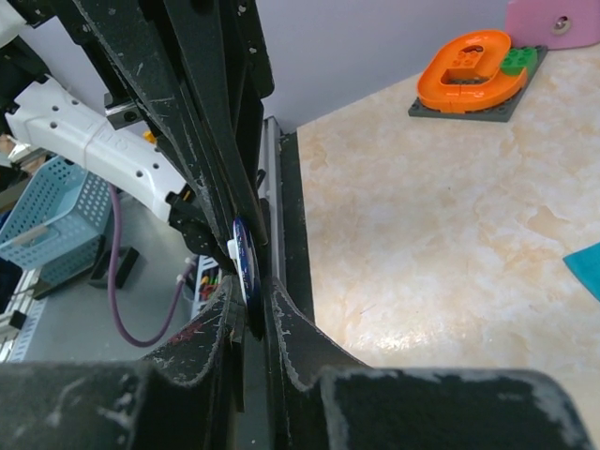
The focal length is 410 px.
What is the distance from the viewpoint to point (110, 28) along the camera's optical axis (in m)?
0.12

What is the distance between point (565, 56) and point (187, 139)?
56.2 cm

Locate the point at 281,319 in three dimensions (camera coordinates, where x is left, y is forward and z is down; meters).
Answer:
(0.005, 0.099, 0.023)

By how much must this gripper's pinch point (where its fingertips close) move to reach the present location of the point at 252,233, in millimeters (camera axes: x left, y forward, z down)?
(0, -9, -18)

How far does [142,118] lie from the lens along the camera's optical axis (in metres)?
0.17

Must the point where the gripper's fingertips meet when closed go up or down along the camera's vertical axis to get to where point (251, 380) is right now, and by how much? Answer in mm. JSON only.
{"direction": "down", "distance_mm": 144}

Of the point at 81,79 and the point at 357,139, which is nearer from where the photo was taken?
the point at 357,139

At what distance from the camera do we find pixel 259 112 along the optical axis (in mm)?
179

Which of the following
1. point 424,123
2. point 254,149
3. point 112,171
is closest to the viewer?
point 254,149

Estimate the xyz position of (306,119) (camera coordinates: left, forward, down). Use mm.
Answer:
(-9, 747, -193)

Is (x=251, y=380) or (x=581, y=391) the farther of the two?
(x=251, y=380)

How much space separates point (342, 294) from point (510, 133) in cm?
27.0

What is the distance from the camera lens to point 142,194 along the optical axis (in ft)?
1.41

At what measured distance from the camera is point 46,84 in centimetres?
40.3

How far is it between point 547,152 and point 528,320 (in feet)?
0.64

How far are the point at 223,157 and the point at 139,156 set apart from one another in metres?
0.32

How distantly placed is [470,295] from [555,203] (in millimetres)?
125

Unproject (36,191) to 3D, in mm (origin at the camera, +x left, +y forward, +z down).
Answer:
(586, 848, -74)

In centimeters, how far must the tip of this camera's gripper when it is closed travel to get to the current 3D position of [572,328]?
31.0

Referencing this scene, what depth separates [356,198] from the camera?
53.1cm

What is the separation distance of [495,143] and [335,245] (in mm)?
218

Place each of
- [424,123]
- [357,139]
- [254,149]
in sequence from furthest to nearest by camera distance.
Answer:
1. [357,139]
2. [424,123]
3. [254,149]

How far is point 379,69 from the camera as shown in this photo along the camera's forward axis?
0.69 metres

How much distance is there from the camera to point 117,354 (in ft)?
1.76

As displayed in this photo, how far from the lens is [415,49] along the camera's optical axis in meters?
0.67

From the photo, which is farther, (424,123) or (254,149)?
(424,123)

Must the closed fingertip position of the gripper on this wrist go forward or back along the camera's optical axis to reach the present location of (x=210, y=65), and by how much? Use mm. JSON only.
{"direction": "back", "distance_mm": 19}
